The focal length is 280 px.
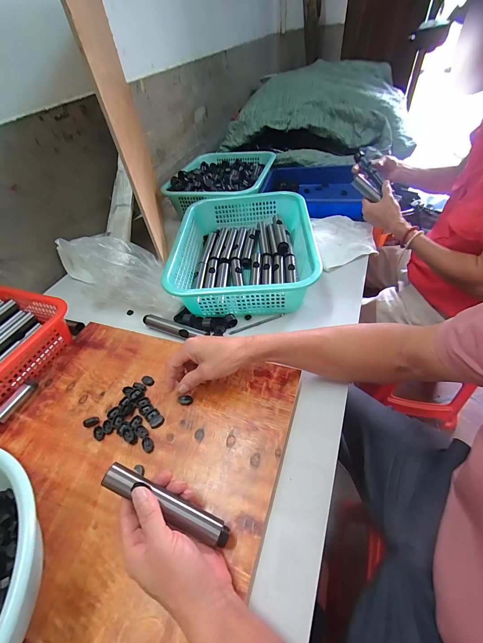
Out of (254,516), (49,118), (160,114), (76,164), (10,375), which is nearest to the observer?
(254,516)

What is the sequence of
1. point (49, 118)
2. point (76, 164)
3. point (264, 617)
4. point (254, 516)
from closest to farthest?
1. point (264, 617)
2. point (254, 516)
3. point (49, 118)
4. point (76, 164)

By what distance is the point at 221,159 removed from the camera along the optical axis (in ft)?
3.332

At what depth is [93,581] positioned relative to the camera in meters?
0.307

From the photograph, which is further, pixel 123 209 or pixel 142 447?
pixel 123 209

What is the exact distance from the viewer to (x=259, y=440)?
15.34 inches

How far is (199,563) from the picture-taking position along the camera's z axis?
10.38 inches

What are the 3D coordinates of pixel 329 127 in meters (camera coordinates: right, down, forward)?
(0.305, -0.676, 0.960)

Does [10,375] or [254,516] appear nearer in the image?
[254,516]

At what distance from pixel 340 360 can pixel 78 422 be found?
0.417 metres

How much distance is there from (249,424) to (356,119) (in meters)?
1.052

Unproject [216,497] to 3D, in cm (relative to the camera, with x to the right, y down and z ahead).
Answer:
(-3.2, 22.3, 34.9)

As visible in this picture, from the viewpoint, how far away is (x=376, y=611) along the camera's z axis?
40.7cm

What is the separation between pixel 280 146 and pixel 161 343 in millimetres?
988

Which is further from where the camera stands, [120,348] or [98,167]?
[98,167]

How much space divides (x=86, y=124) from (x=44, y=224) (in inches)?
10.93

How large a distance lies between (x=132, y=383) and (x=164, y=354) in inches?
2.88

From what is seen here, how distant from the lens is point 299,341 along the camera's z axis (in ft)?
1.327

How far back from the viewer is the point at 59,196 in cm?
68.6

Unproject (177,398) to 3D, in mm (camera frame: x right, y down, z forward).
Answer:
(-104, 124, 446)

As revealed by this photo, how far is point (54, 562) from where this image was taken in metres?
0.320

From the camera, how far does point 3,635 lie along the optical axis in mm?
245

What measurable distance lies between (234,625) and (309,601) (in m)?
0.087
